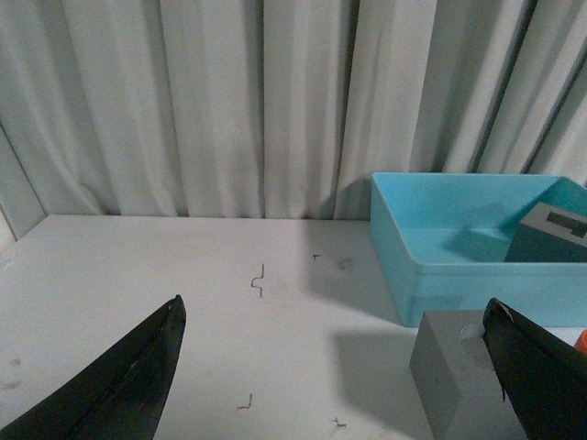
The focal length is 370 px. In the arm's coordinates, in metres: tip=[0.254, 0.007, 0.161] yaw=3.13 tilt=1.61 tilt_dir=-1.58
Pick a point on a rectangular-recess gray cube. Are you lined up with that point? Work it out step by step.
Rectangular-recess gray cube: pixel (457, 384)
Going straight down, the gripper lands: below the image
Gap right in the image ≈ 0.122 m
Gap up in the image ≈ 0.107 m
Image right, in the arm's axes = (cos(yaw), sin(yaw)) = (cos(3.13), sin(3.13)) = (-1.000, 0.012)
Image up, in the arm's axes = (-sin(yaw), cos(yaw)) = (-0.012, -1.000)
Move = gap right × image right + gap up × image up = 0.122 × (-1.000, 0.012) + 0.107 × (-0.012, -1.000) = (-0.123, -0.106) m
New position = tip + move = (0.254, 0.007) + (-0.123, -0.106) = (0.131, -0.099) m
Distance to move = √((-0.123)² + (-0.106)²) = 0.162 m
Lined up (within 0.02 m)? 0.162 ≥ 0.02, so no
